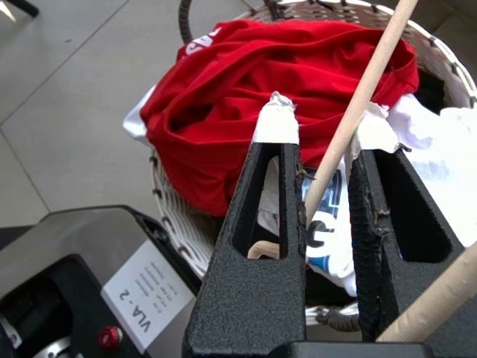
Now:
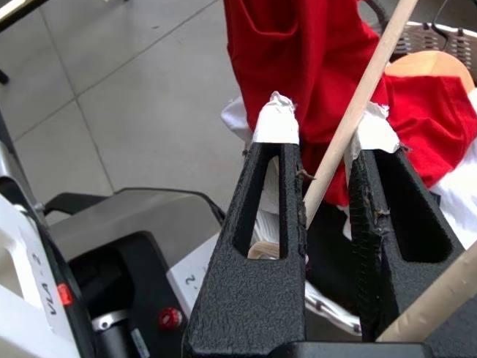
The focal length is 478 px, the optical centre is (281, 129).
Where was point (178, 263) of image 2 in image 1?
[110, 280]
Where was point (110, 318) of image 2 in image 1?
[56, 347]
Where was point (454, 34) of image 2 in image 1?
[338, 5]
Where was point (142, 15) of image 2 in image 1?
[53, 29]
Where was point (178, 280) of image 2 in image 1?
[113, 297]
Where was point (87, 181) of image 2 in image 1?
[23, 210]
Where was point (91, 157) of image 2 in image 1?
[23, 185]
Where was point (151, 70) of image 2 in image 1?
[70, 85]
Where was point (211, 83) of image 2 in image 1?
[133, 88]
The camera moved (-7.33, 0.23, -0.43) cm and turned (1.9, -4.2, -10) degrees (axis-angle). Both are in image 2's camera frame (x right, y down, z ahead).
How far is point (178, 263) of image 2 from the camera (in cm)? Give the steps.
Match in image 1: (110, 280)
Lens distortion: small
Without the rotation = (110, 280) rotated by (-1.9, 4.2, 10) degrees = (123, 265)
Parallax in x = 123 - 178 = -55 px
Pixels from centre = 123 - 281 = -158 px
Depth = (focal length * move right - pixels from centre * move ahead) / parallax = (478 * (-7.33) - (-158) * (-0.43)) / (-55) = (-3503.74 - 67.94) / (-55) = -3571.68 / (-55) = 64.9 cm
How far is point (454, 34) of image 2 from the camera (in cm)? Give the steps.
Match in image 1: (338, 5)
Lens distortion: small
Without the rotation = (338, 5) rotated by (-1.9, 4.2, 10) degrees = (393, 35)
Parallax in x = 393 - 454 = -61 px
Pixels from centre = 393 - 281 = 112 px
Depth = (focal length * move right - pixels from centre * move ahead) / parallax = (478 * (-7.33) - 112 * (-0.43)) / (-61) = (-3503.74 - (-48.16)) / (-61) = -3455.58 / (-61) = 56.6 cm
